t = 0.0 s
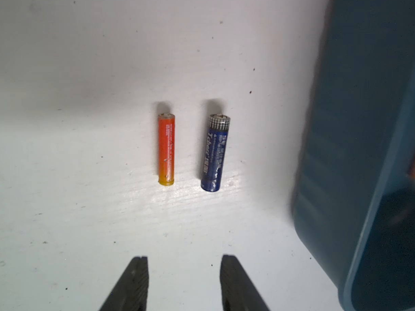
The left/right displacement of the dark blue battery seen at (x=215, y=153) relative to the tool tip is 1.8 cm to the right.
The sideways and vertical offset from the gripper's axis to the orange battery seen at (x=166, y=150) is 1.3 cm to the left and 1.9 cm up.
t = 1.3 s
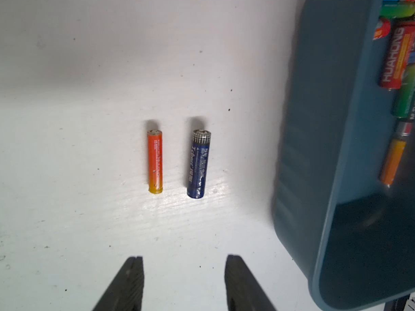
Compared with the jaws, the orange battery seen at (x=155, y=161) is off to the left.
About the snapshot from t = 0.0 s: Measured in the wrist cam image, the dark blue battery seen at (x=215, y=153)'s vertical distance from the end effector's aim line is 1.5 cm up.
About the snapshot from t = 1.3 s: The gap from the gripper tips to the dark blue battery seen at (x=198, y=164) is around 7.6 cm.
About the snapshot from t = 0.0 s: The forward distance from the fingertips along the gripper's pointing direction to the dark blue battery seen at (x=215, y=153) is 6.2 cm.
